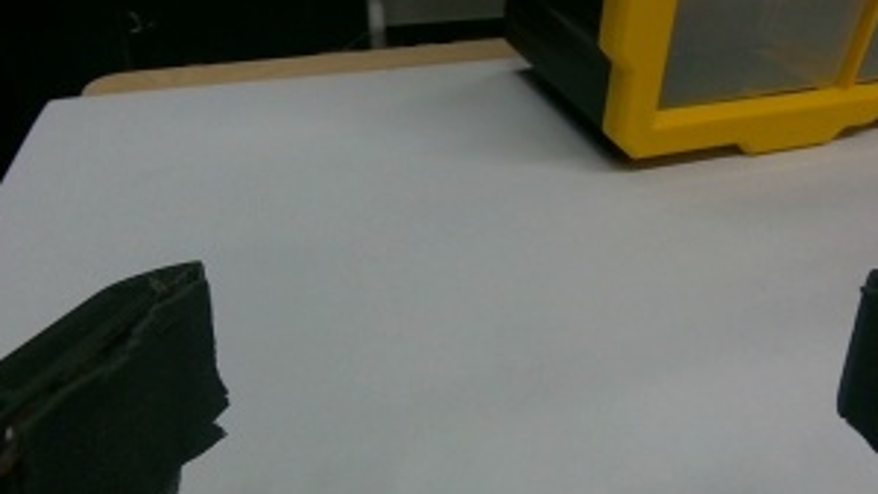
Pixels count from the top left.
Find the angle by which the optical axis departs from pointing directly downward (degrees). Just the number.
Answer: 54
